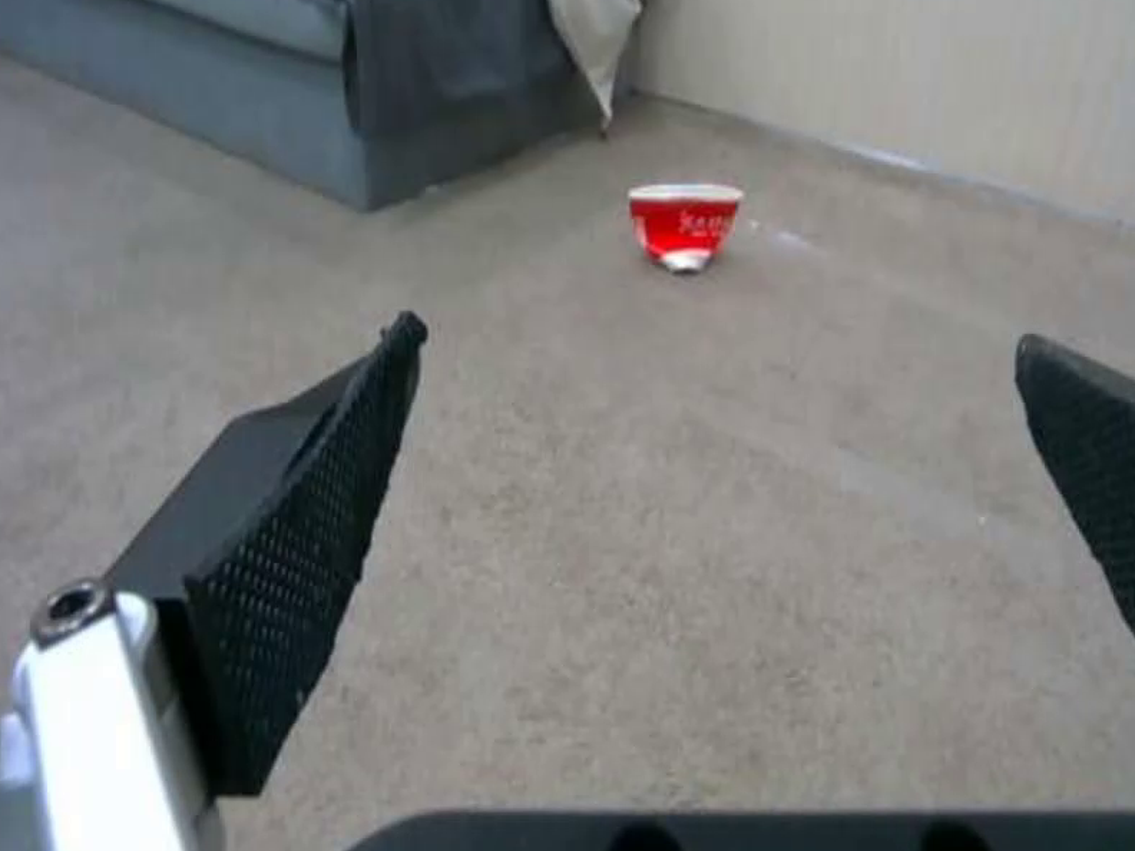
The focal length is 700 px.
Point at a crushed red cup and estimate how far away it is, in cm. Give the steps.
Location: (682, 222)
Endpoints: (635, 227), (730, 227)
Size in pixels = 730 - 635 = 95 px
Physical size ≈ 12.8 cm
Depth = focal length · physical size / size in pixels = 700 · 12.8 / 95 = 94.3 cm
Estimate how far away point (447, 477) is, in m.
0.625
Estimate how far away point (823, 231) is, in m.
1.083
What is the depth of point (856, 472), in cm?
66.0
